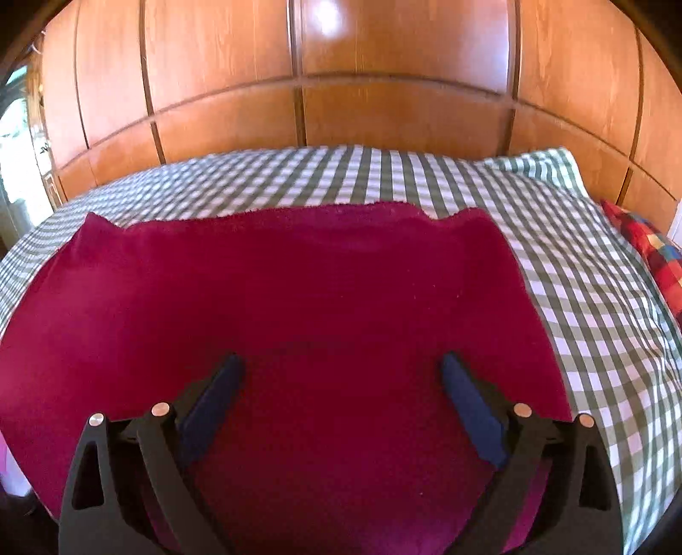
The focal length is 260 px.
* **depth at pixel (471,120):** 35 cm
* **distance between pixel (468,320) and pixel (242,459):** 12 cm
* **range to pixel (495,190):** 28 cm
